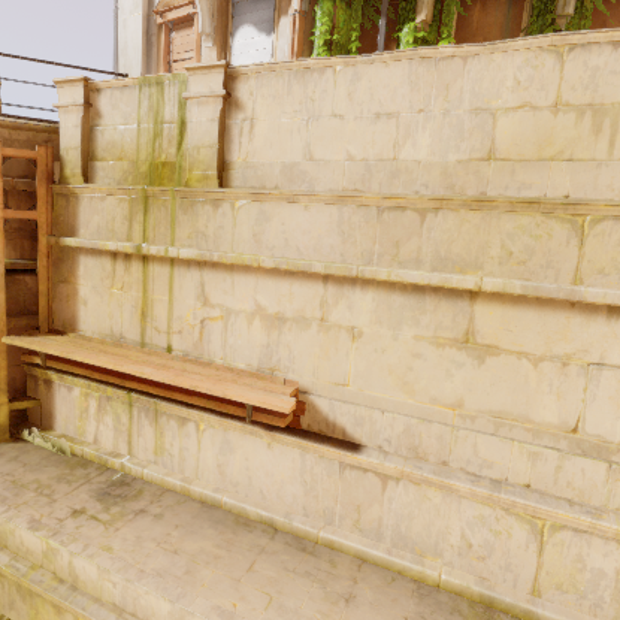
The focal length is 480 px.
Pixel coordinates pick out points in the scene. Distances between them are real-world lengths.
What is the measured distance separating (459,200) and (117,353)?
4840 millimetres

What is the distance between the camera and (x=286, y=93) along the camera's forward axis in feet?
18.7

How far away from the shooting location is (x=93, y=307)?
23.2 ft

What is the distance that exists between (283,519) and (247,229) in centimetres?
365

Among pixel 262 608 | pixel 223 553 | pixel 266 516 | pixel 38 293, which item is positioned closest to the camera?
pixel 262 608

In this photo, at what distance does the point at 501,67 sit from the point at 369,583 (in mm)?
5520

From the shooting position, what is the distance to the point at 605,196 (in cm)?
489

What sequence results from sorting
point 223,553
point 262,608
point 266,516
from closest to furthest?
1. point 262,608
2. point 223,553
3. point 266,516

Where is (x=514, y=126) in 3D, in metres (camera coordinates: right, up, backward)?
(1.99, 1.83, -5.02)

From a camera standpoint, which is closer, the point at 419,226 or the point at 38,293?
the point at 419,226

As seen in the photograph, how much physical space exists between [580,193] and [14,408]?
8.17 metres

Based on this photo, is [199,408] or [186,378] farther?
[199,408]

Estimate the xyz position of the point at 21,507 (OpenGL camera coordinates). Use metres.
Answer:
(-3.71, -2.53, -5.75)

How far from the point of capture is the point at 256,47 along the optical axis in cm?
1071

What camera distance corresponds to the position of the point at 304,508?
6068 millimetres

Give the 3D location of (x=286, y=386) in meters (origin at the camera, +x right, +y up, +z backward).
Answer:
(-0.33, -0.94, -5.97)

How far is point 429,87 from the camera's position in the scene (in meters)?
5.20

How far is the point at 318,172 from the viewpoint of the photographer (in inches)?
225

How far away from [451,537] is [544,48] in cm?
504

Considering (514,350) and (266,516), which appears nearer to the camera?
(514,350)

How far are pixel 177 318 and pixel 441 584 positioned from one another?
175 inches

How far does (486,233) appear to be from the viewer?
16.9 ft

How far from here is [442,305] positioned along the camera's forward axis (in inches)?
212
